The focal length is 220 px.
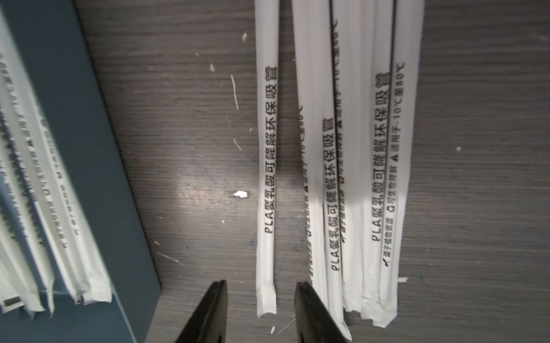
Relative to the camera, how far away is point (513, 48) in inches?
4.08

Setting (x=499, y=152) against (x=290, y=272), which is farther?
(x=290, y=272)

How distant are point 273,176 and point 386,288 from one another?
0.108m

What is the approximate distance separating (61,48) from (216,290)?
122 millimetres

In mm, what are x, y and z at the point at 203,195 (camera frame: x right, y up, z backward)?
(-46, -14, -142)

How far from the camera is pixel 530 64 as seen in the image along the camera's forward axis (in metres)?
0.106

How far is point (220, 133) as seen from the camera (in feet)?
0.414

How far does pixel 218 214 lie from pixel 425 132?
5.04 inches

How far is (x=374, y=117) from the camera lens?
11.8 cm

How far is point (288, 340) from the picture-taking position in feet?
0.610

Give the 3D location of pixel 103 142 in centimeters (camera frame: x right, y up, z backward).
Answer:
(-9.6, 1.5, -12.1)

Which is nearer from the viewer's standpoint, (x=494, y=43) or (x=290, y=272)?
(x=494, y=43)

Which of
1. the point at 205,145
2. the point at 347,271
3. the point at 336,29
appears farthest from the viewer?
the point at 347,271

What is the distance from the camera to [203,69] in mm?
114

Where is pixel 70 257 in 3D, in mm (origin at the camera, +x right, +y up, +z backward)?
(-144, -56, -153)

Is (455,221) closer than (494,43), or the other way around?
(494,43)

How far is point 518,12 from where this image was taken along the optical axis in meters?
0.099

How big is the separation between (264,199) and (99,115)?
103 millimetres

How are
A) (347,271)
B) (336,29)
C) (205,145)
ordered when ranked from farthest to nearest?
(347,271), (205,145), (336,29)

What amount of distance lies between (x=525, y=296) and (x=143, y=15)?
27.8cm

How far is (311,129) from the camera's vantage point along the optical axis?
0.121 meters

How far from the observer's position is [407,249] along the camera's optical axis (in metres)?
0.147

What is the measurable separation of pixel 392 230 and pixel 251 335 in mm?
138
